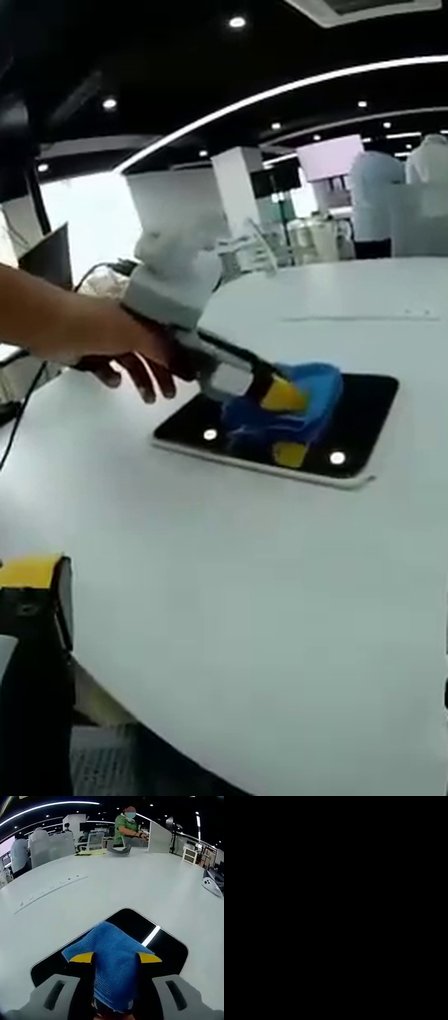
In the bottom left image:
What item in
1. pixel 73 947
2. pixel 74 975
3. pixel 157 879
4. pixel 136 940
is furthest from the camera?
pixel 157 879

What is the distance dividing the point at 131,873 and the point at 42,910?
0.33 metres

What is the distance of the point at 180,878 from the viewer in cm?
37.7

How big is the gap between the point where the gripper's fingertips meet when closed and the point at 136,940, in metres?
0.05

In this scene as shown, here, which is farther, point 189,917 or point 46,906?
point 46,906

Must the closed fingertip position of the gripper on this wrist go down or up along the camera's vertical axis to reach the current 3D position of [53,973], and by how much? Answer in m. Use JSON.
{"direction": "down", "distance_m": 0.041}

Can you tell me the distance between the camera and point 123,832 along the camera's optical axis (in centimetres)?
110.6

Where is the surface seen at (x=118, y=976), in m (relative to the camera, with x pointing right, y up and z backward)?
(0.007, -0.078, -0.093)

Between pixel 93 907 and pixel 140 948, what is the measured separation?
13.3cm

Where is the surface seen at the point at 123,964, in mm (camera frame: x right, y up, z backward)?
(14, -65, -100)

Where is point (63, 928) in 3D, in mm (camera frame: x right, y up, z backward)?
(-93, -39, -168)

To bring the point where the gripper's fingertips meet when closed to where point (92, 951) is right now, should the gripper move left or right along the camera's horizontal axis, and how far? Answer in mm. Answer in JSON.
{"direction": "left", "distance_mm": 23}

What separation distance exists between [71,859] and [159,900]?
0.65 metres

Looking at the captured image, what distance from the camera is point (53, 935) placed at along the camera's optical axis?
0.16 meters

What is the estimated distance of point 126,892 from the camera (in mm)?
260

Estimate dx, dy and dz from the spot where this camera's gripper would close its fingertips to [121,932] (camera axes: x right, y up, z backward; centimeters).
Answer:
(1.5, 1.8, -1.7)

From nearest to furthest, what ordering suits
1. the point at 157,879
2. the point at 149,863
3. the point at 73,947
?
the point at 73,947 < the point at 157,879 < the point at 149,863

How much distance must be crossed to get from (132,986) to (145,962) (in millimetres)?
36

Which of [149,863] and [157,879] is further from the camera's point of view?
[149,863]

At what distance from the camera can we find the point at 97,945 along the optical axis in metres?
0.12

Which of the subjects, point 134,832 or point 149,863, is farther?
point 134,832

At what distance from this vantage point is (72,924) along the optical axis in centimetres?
17.7

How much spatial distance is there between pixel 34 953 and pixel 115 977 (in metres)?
0.15

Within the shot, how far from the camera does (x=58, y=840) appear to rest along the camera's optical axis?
681 millimetres

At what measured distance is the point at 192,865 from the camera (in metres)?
0.80

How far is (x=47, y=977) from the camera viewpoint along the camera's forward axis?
9.3 cm

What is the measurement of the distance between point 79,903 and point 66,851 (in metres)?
0.87
